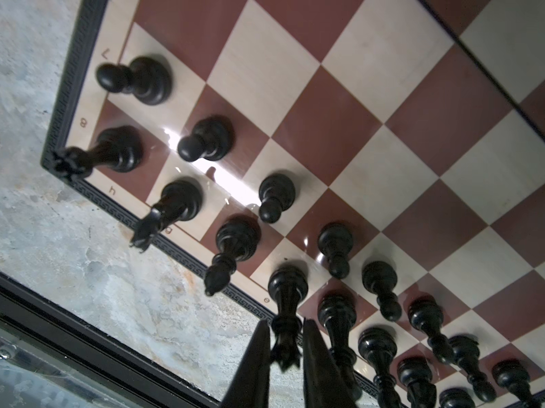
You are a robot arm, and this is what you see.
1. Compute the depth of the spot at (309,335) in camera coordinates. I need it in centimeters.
9.0 centimeters.
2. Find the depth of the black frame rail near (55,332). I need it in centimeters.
19.3 centimeters.
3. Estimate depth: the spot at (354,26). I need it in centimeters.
7.5 centimeters.
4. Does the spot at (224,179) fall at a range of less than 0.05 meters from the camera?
No.
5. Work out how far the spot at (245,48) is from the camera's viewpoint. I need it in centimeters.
8.3 centimeters.
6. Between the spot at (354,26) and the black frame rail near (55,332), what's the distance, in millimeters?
275 millimeters.
